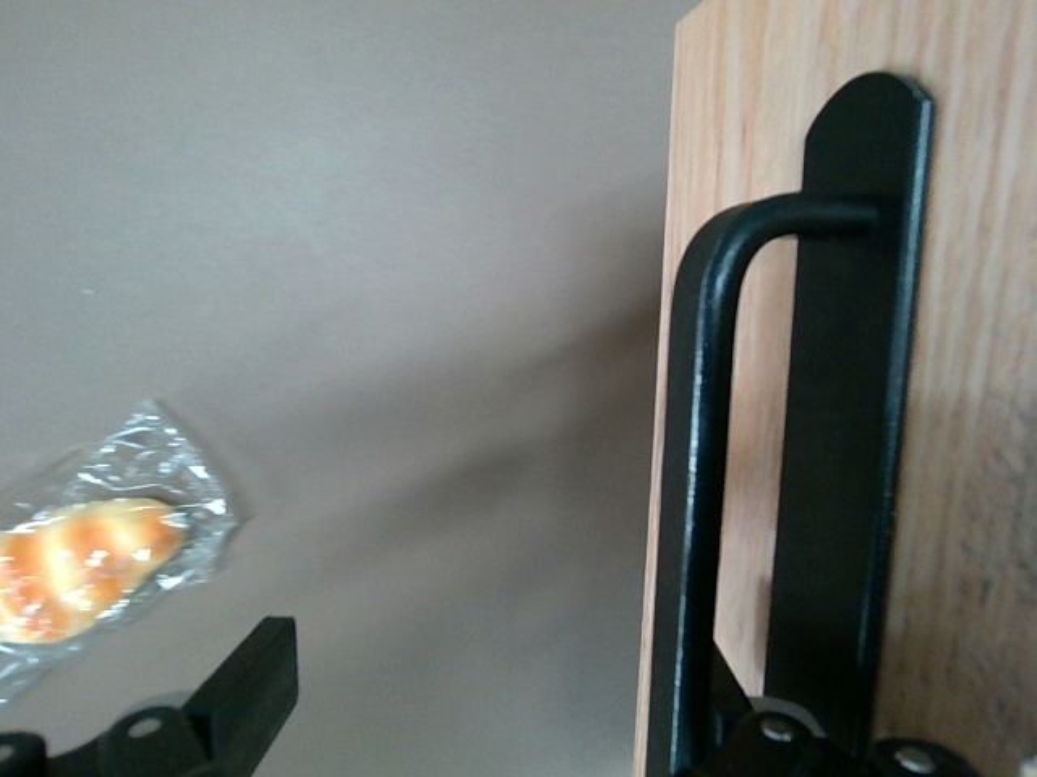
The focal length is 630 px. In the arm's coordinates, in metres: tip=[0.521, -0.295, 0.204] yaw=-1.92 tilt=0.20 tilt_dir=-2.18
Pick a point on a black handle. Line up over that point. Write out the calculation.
Black handle: at (697, 486)
Where the gripper would land: (432, 417)
Error right in the image ≈ 0.027 m
Error up in the image ≈ 0.051 m, ignoring height (the point only appears below the landing spot because of the viewpoint)
Image right, in the arm's axes = (cos(yaw), sin(yaw)) = (cos(-1.92), sin(-1.92)) = (-0.342, -0.940)
Image up, in the arm's axes = (-sin(yaw), cos(yaw)) = (0.940, -0.342)
Move = error right * image right + error up * image up = 0.027 * (-0.342, -0.940) + 0.051 * (0.940, -0.342) = (0.039, -0.043) m
Goal = tip + move = (0.521, -0.295) + (0.039, -0.043) = (0.560, -0.338) m
Length of the move = sqrt(0.039^2 + (-0.043)^2) = 0.058 m
Lined up to begin with (within 0.02 m)? 0.058 >= 0.02, so no
